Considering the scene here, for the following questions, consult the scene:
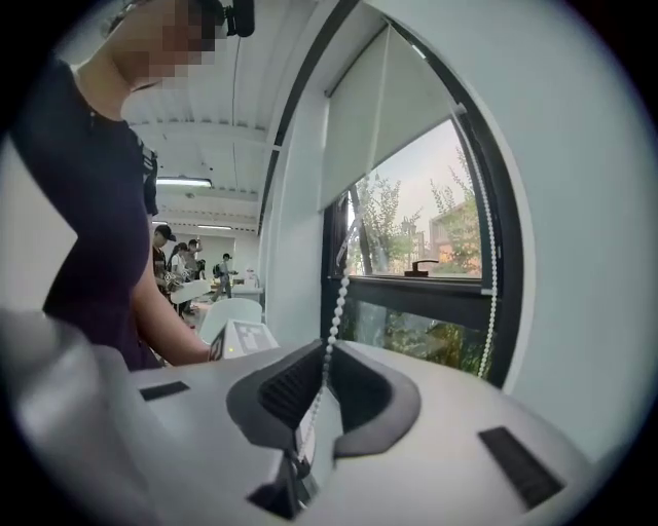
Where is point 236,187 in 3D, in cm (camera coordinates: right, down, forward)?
(-197.7, -162.7, 275.9)

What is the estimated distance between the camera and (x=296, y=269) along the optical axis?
78.1 cm

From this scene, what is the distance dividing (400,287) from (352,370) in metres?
0.40

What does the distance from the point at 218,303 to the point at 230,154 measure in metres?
2.19

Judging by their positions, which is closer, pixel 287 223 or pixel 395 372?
pixel 395 372

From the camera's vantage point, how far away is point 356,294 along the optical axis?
2.054 ft

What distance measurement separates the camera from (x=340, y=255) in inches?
33.13

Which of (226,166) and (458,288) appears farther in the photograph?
(226,166)

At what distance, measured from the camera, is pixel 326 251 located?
823mm

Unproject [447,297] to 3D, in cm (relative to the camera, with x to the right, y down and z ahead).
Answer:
(27.0, 7.6, 30.5)

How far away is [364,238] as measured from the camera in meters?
0.87

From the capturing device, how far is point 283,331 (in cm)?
75.4

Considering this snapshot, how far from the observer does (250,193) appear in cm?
305.9

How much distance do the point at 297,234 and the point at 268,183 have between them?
94.02 inches

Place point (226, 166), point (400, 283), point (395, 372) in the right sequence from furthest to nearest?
point (226, 166) > point (400, 283) > point (395, 372)

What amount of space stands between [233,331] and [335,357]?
148mm

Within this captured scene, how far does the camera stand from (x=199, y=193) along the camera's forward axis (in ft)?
8.41
